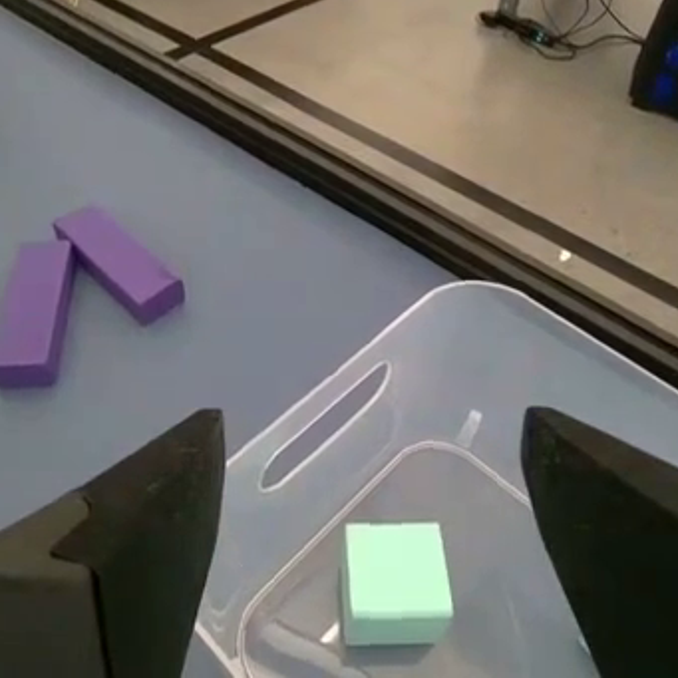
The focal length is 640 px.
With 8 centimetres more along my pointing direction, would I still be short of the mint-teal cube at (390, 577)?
No
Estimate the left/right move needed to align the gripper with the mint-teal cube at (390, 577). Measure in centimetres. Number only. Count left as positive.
-1.4
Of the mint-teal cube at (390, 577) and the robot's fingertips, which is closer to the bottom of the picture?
The mint-teal cube at (390, 577)
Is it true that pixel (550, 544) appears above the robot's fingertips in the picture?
No
